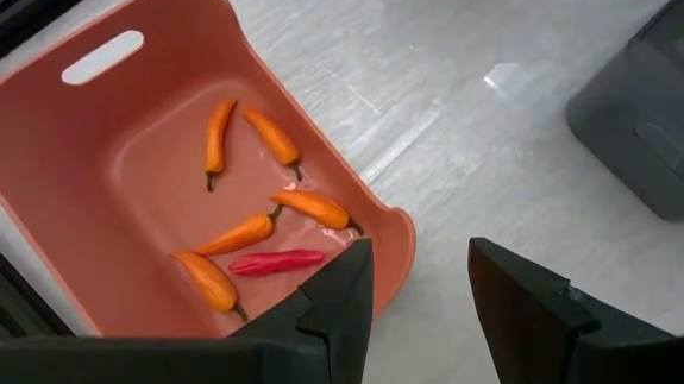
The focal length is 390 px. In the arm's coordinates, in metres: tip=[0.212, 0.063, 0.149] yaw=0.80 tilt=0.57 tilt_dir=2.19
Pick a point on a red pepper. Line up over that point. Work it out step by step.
Red pepper: at (259, 263)
Spot straight below the gripper: (382, 269)
Gap right in the picture ≈ -0.073 m
Gap up in the picture ≈ 0.005 m
Picture right, in the arm's axes = (cos(yaw), sin(yaw)) = (cos(0.80), sin(0.80)) = (0.697, 0.717)
Picture up, in the arm's axes = (-sin(yaw), cos(yaw)) = (-0.717, 0.697)
Move = gap right × picture right + gap up × picture up = -0.073 × (0.697, 0.717) + 0.005 × (-0.717, 0.697) = (-0.054, -0.049) m
Target = tip + move = (0.212, 0.063) + (-0.054, -0.049) = (0.158, 0.014) m
Distance to move = √((-0.054)² + (-0.049)²) = 0.073 m
Lined up already (within 0.02 m)? 0.073 ≥ 0.02, so no
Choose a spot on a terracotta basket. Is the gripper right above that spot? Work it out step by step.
Terracotta basket: at (110, 203)
Spot straight below the gripper: (382, 269)
Gap right in the picture ≈ -0.171 m
Gap up in the picture ≈ 0.042 m
Picture right, in the arm's axes = (cos(yaw), sin(yaw)) = (cos(0.80), sin(0.80)) = (0.697, 0.717)
Picture up, in the arm's axes = (-sin(yaw), cos(yaw)) = (-0.717, 0.697)
Move = gap right × picture right + gap up × picture up = -0.171 × (0.697, 0.717) + 0.042 × (-0.717, 0.697) = (-0.149, -0.093) m
Target = tip + move = (0.212, 0.063) + (-0.149, -0.093) = (0.063, -0.030) m
Distance to move = √((-0.149)² + (-0.093)²) = 0.176 m
Lined up (within 0.02 m)? 0.176 ≥ 0.02, so no
